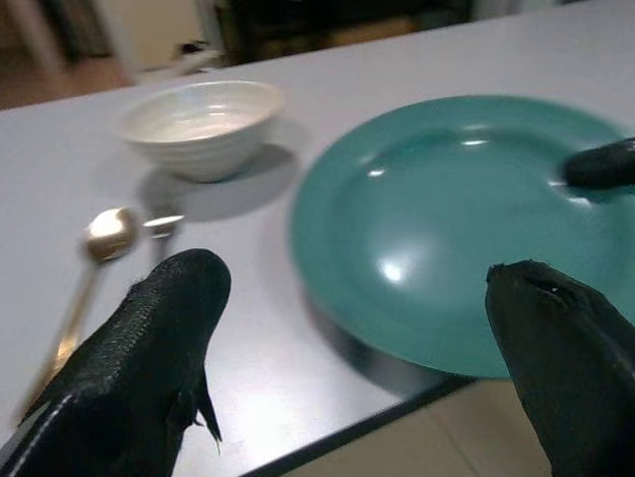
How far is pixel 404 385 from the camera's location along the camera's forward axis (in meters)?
0.208

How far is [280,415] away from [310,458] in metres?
0.024

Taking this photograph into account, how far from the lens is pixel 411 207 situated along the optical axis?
280 millimetres

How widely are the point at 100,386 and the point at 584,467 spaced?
7.5 centimetres

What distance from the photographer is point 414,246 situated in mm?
258

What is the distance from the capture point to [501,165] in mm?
289

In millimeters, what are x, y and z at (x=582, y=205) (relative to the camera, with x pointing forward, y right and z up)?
(252, 165, 20)

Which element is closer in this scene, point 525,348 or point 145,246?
point 525,348

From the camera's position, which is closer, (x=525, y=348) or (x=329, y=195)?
(x=525, y=348)

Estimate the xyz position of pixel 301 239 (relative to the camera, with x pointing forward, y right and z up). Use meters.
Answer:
(0.244, -0.010, -0.001)

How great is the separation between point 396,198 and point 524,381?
0.699 ft

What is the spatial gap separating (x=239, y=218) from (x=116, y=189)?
0.464 ft

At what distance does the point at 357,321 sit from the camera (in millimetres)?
211

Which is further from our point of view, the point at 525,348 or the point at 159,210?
the point at 159,210

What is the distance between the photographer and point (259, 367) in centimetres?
22.0

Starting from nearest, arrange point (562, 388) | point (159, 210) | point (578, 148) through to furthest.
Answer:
point (562, 388) < point (578, 148) < point (159, 210)

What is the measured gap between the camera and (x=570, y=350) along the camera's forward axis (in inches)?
2.70

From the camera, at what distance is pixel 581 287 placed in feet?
0.252

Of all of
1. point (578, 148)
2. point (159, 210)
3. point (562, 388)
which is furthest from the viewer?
point (159, 210)

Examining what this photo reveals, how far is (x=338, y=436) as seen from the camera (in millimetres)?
194

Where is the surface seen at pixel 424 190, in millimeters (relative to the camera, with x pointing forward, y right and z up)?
(288, 75, 34)

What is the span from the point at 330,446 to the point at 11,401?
0.565ft

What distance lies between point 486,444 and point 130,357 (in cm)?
93.3
